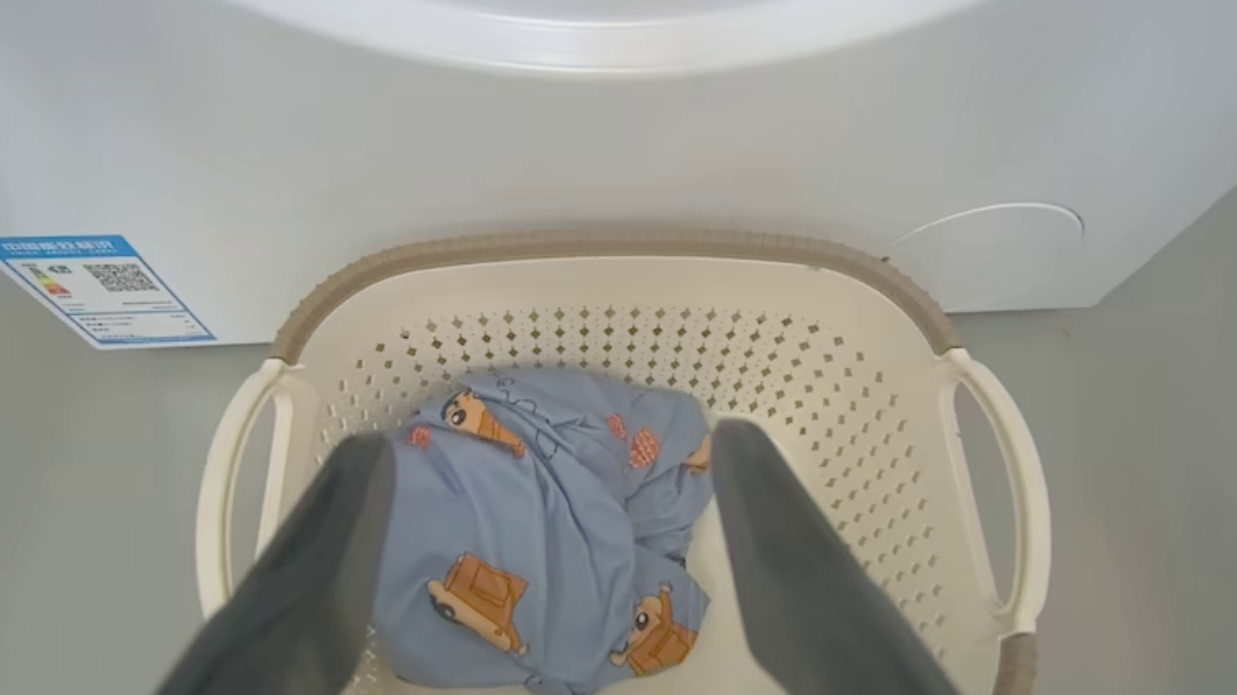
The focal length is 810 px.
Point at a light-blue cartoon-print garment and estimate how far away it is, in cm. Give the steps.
Pixel: (541, 549)
Edges: (534, 694), (557, 368)
Size in the image = √((557 − 534)² + (694 − 368)²) = 327 px
True size ≈ 15.3 cm
Depth = focal length × true size ÷ size in the image = 810 × 15.3 ÷ 327 = 37.9 cm
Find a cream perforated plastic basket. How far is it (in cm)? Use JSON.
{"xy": [626, 253], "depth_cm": 35.9}
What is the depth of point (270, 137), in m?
0.302
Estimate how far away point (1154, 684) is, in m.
0.403
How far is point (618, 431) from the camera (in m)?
0.408
